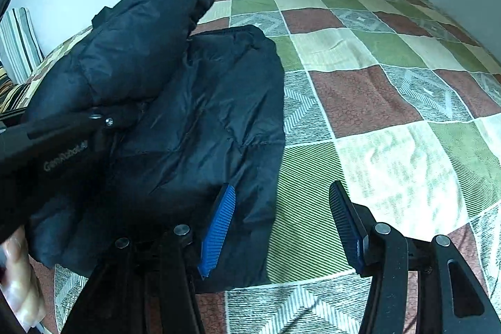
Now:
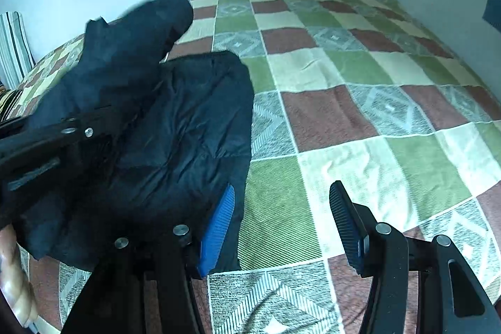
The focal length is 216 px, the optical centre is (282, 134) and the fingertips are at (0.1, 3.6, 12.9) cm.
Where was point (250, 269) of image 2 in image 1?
[279, 282]
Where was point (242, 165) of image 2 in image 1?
[274, 154]
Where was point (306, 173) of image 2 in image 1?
[346, 163]
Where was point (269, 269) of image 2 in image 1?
[303, 282]
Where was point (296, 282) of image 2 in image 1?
[337, 297]
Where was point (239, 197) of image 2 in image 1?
[272, 193]
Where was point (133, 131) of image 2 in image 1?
[145, 112]
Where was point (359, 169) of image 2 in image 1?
[405, 158]
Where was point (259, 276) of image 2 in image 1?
[290, 291]
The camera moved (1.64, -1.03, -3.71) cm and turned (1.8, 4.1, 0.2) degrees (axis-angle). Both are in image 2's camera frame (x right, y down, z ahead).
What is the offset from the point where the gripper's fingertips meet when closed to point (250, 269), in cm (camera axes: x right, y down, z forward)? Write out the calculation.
In image 1: (279, 282)
Lens distortion: large, but it has little effect on this depth
Without the rotation = (279, 282) rotated by (-1.8, -4.1, -0.2) degrees = (264, 293)
Parallax in y = 293 - 269 = 24 px
Pixels from centre = 293 - 134 = 159 px
Depth = (focal length * move down - pixels from centre * move ahead) / parallax = (216 * (-1.03) - 159 * (-3.71)) / 24 = (-222.48 - (-589.89)) / 24 = 367.41 / 24 = 15.3 cm
Right of the camera ~ -2.7 cm
Down from the camera ~ 11.3 cm
From the fingertips = (right, down, depth) - fingertips = (-2.7, 11.3, 15.3) - (0.1, 3.6, 12.9) = (-2.8, 7.7, 2.4) cm
Between the fingers? no
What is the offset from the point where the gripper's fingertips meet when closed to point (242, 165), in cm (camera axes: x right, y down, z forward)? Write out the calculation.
In image 1: (274, 154)
Lens distortion: too large to triangulate
Estimated depth ~ 18.2 cm
Right of the camera ~ -3.5 cm
Down from the camera ~ 2.7 cm
From the fingertips = (right, down, depth) - fingertips = (-3.5, 2.7, 18.2) - (0.1, 3.6, 12.9) = (-3.6, -0.9, 5.3) cm
Between the fingers? no
